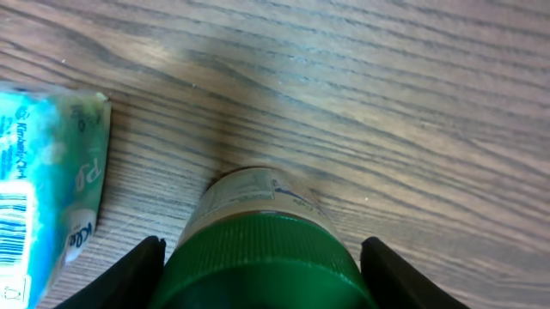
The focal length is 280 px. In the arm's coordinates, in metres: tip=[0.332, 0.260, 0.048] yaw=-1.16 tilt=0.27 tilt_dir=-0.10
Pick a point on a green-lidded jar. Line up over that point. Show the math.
Green-lidded jar: pixel (260, 257)
Going straight down, the gripper lands at: (259, 200)
Error right in the picture ≈ -0.007 m
Error up in the picture ≈ 0.016 m, ignoring height (the point only appears below the landing spot because of the viewpoint)
Picture right, in the arm's axes = (cos(yaw), sin(yaw)) = (cos(-1.16), sin(-1.16)) = (0.399, -0.917)
Picture up, in the arm's axes = (-sin(yaw), cos(yaw)) = (0.917, 0.399)
Move = error right * picture right + error up * picture up = -0.007 * (0.399, -0.917) + 0.016 * (0.917, 0.399) = (0.012, 0.013) m
Goal = tip + move = (0.332, 0.260) + (0.012, 0.013) = (0.344, 0.273) m
Length of the move = sqrt(0.012^2 + 0.013^2) = 0.018 m
Lined up before the move (within 0.02 m)? 0.018 < 0.02, so yes
